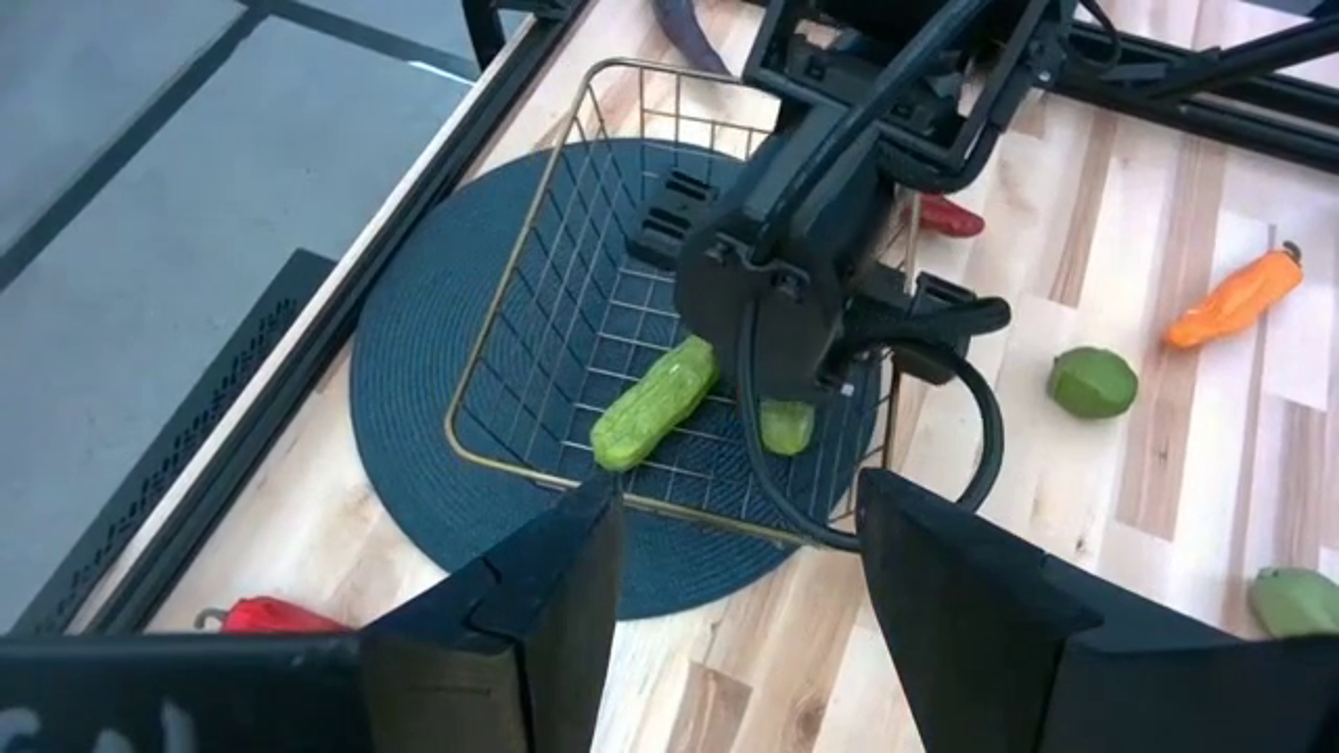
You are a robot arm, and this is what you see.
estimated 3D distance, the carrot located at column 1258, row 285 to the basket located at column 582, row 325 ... 48.9 centimetres.
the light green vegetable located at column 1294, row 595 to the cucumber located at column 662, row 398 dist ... 39.1 centimetres.
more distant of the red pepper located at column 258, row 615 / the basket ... The basket.
